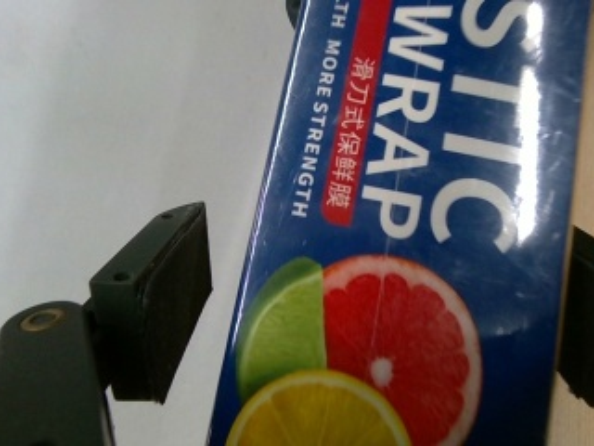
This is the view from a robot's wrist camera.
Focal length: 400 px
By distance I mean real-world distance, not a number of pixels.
The segment joining point (225, 77) and point (73, 183) has a length of 3.1 inches.
As far as I can tell, point (73, 183) is 6.8 inches from the camera.
The range from the camera to point (225, 77) is 7.0 inches.
Measured from the camera, point (101, 337) is 2.7 inches away.
The camera is separated from point (270, 374) by 2.8 inches.
From the viewpoint of this photo, point (41, 21) is 7.4 inches away.
Point (78, 173) appears at a camera distance of 6.8 inches.
